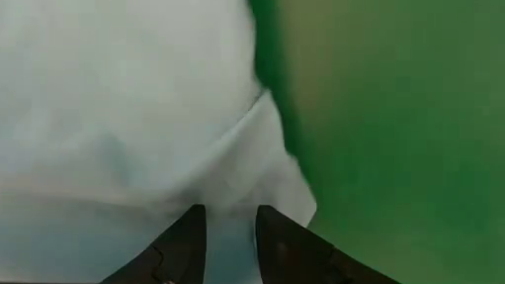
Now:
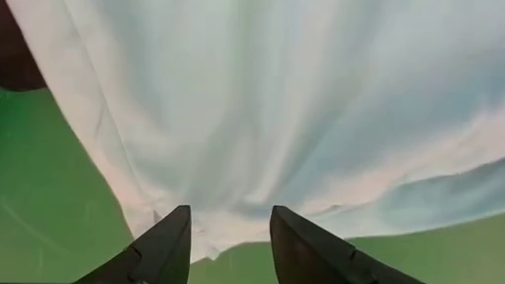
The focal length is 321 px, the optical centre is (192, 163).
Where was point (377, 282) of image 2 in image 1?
on the gripper
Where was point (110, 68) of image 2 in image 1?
[272, 150]
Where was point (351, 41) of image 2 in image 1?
out of view
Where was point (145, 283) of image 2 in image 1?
on the gripper
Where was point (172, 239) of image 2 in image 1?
on the gripper
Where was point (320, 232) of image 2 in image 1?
on the gripper
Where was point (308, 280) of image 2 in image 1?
on the gripper
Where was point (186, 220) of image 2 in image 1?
on the gripper
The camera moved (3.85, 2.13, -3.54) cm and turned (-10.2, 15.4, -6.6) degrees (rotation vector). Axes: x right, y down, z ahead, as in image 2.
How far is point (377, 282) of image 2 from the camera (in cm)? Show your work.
Match in image 1: it moves with the camera, so can't triangulate
Depth: about 5.8 cm
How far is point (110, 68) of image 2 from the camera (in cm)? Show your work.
Match in image 1: (272, 150)
Lens distortion: small
With the camera's turn undone = (272, 150) rotated by (10.2, -15.4, 6.6) degrees = (189, 97)
Disparity in x = 189 - 110 = 79 px
Pixels from centre = 189 - 192 = -3 px
Depth = (focal length * move right - pixels from centre * move ahead) / disparity = (321 * 3.85 - (-3) * (-3.54)) / 79 = (1235.85 - 10.62) / 79 = 1225.23 / 79 = 15.5 cm
